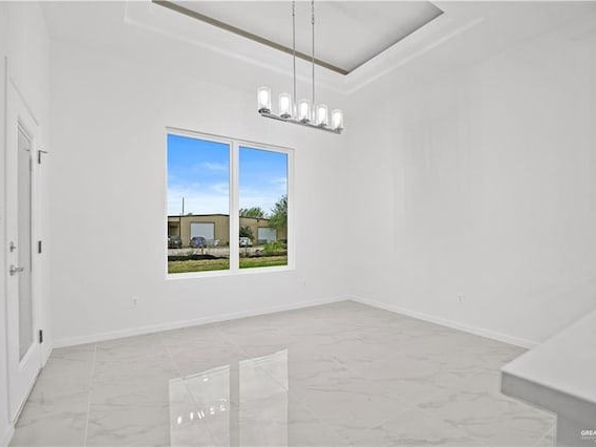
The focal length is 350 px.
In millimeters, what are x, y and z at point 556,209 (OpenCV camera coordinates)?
(2456, -134, 3250)

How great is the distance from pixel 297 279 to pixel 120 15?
12.2 ft

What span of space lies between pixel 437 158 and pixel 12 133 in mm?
4114

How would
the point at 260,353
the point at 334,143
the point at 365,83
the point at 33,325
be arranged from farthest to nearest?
the point at 334,143 → the point at 365,83 → the point at 260,353 → the point at 33,325

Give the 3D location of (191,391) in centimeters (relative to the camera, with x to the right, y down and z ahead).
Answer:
(-77, 122, 254)

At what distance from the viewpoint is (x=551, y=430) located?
2046mm

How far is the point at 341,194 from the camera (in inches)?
225

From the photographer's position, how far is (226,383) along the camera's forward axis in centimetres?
268

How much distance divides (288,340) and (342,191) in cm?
282

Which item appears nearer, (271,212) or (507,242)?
(507,242)

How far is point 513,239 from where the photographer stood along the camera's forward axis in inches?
141

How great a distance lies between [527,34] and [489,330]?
3.04 m

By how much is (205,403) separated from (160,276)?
2051 millimetres

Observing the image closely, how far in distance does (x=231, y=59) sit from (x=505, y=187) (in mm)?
3300

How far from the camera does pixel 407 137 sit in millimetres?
4707

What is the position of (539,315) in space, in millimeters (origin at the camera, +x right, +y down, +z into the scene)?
(2378, 902, 3369)

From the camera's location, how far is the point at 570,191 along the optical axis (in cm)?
316

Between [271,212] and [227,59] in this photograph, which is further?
[271,212]

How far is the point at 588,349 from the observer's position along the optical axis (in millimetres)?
625

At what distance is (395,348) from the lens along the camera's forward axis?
3.43 metres

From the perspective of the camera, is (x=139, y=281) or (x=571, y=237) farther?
(x=139, y=281)

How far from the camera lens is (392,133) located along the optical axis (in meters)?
4.92

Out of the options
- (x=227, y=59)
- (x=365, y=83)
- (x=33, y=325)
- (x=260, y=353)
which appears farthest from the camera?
(x=365, y=83)
